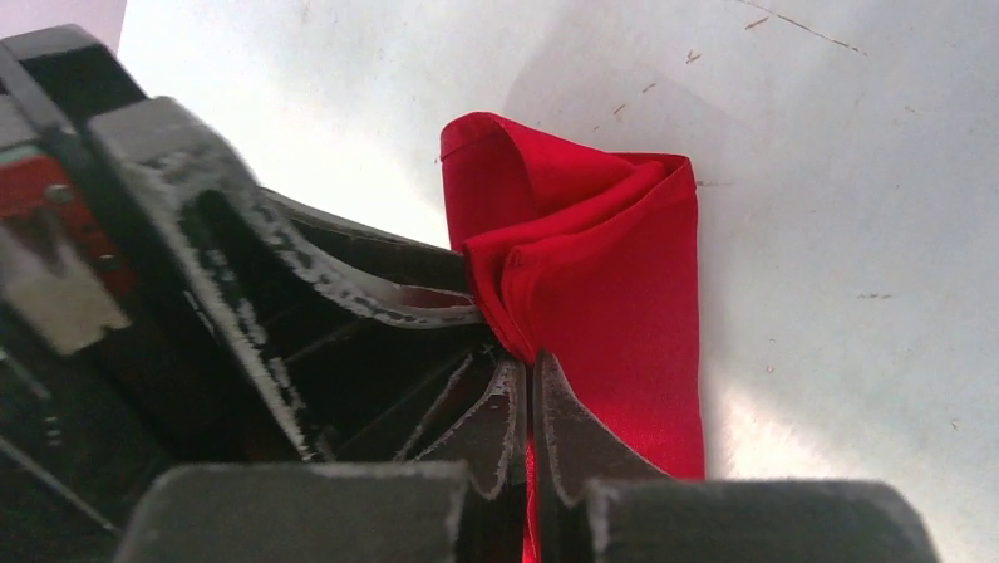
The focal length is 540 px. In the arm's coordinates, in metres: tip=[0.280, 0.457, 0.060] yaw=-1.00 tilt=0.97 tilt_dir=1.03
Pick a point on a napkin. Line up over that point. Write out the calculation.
Napkin: pixel (609, 283)
Where the gripper would land: (530, 363)
Gap right in the image ~ 0.017 m
Gap up in the image ~ 0.022 m
Image right, in the arm's axes = (cos(yaw), sin(yaw)) = (cos(-1.00), sin(-1.00)) = (0.540, -0.841)
Image up, in the arm's axes = (-sin(yaw), cos(yaw)) = (0.841, 0.540)
Move = gap right * image right + gap up * image up = 0.017 * (0.540, -0.841) + 0.022 * (0.841, 0.540) = (0.028, -0.002) m
Target = tip + move = (0.280, 0.457) + (0.028, -0.002) = (0.308, 0.455) m
Distance to move = sqrt(0.028**2 + (-0.002)**2) = 0.028 m
Lined up before the move (within 0.02 m)? 0.028 >= 0.02, so no
